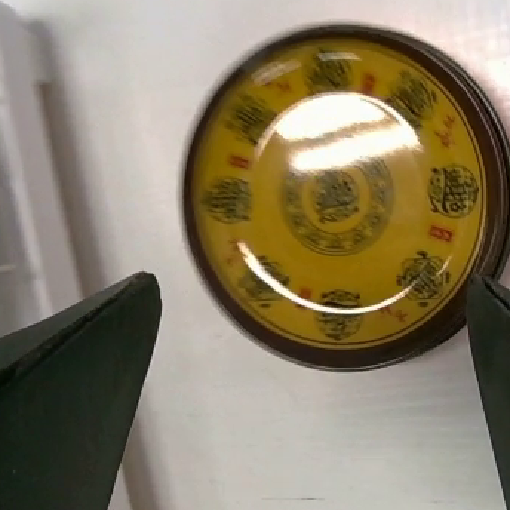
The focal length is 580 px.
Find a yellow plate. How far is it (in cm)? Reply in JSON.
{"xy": [347, 193], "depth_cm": 26.5}
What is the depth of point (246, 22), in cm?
29.6
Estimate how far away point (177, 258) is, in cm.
32.6
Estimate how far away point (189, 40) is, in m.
0.31
